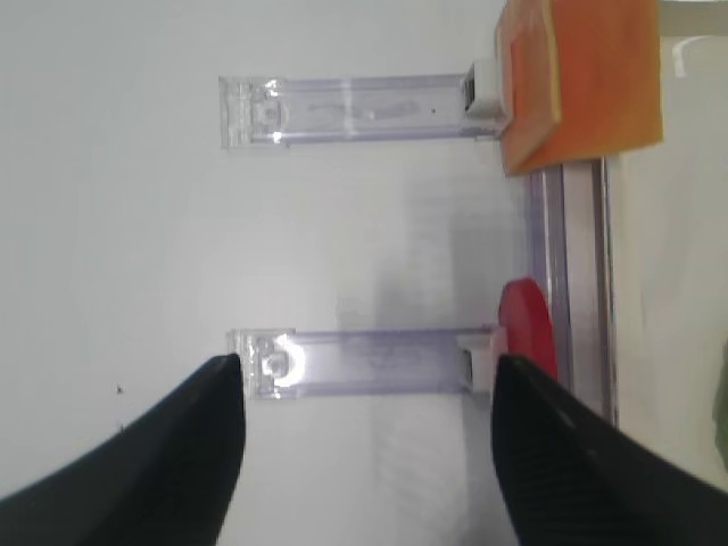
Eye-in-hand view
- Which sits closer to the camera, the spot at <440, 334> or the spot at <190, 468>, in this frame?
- Between the spot at <190, 468> and the spot at <440, 334>, the nearer to the camera turns out to be the spot at <190, 468>.
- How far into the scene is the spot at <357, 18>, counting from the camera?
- The distance from the camera to the spot at <357, 18> is 31.5 centimeters.
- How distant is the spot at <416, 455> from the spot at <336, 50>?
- In the real scene, the spot at <336, 50> and the spot at <416, 455> are separated by 22.8 centimeters, point to point.
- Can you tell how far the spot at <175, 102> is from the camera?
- The spot at <175, 102> appears at a camera distance of 31.5 centimeters.
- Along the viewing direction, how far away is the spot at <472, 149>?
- Seen from the camera, the spot at <472, 149> lies at a depth of 31.0 centimeters.
